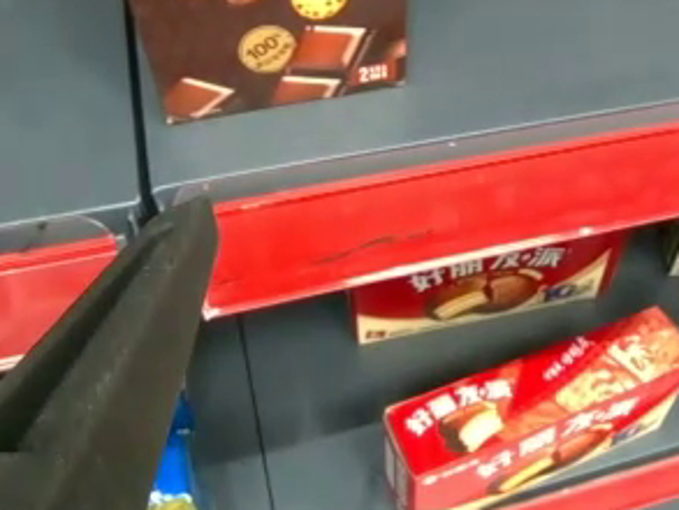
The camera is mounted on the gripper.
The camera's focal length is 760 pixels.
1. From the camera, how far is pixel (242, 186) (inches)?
Roughly 11.1 in.
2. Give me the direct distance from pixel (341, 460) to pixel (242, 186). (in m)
0.419 m or so.
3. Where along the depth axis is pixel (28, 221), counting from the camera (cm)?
I'd say 27.0 cm.
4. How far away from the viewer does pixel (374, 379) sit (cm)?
The camera is 70.0 cm from pixel (374, 379).
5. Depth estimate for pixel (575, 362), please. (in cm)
Maybe 58.5 cm.
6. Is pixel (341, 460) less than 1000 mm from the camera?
Yes
